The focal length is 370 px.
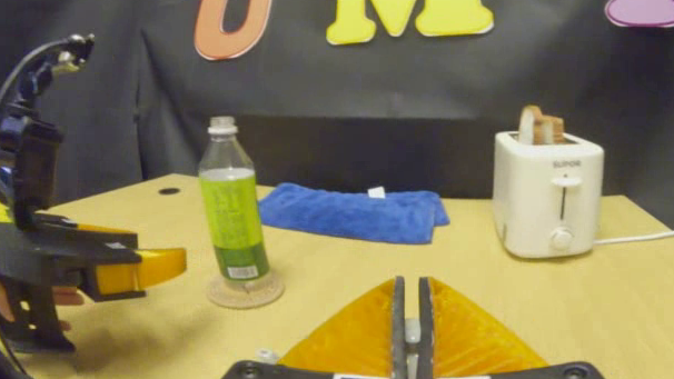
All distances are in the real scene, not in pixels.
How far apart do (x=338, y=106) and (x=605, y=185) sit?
568mm

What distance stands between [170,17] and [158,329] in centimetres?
107.0

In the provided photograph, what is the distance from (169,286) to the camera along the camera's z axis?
1.296 ft

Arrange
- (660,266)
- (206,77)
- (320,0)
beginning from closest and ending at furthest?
(660,266), (320,0), (206,77)

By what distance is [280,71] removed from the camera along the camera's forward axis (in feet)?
2.505

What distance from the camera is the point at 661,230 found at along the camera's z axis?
1.207 feet

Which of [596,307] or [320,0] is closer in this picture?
[596,307]

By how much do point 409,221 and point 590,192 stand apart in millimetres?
282

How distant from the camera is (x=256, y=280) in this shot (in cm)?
38.2

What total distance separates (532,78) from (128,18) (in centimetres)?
129.8

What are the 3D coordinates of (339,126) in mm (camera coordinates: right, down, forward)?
(4, -147, 719)

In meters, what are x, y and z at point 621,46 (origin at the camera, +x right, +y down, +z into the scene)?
(0.467, -0.258, 0.400)

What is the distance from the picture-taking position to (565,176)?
34.3 cm

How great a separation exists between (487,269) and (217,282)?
0.328 metres

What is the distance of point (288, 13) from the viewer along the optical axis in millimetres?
729

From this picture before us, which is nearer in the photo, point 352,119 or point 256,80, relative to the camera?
point 352,119

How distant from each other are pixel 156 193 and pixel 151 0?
2.703 ft

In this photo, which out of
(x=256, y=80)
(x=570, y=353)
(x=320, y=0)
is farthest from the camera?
(x=256, y=80)

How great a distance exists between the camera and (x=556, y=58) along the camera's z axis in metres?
0.474

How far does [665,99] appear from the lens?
15.40 inches

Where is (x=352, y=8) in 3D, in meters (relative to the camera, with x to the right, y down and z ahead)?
(0.015, -0.425, 0.652)

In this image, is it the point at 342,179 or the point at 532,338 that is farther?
the point at 342,179

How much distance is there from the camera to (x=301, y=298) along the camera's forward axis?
0.380m
